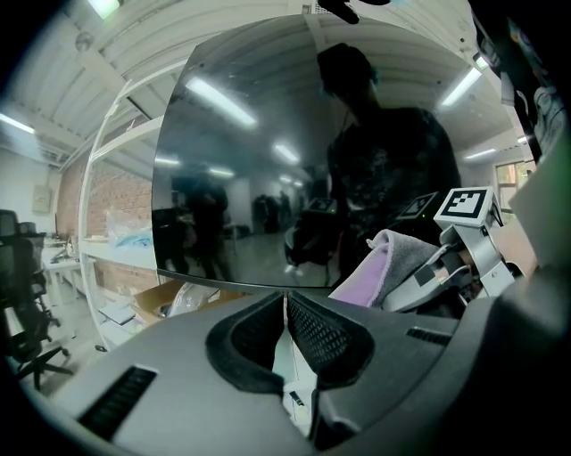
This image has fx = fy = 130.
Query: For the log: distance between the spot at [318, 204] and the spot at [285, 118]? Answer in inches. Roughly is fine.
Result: 5 in
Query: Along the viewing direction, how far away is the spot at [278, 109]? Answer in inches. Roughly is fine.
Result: 6 in
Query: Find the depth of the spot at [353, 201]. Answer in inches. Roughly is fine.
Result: 6 in
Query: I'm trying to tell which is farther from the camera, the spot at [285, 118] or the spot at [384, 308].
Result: the spot at [285, 118]
